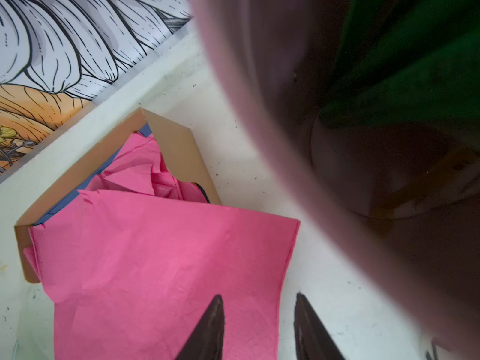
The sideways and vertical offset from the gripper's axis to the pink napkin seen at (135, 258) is 10.9 centimeters to the left and 4.1 centimeters down.
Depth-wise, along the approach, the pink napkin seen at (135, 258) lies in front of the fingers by 6.8 centimeters.
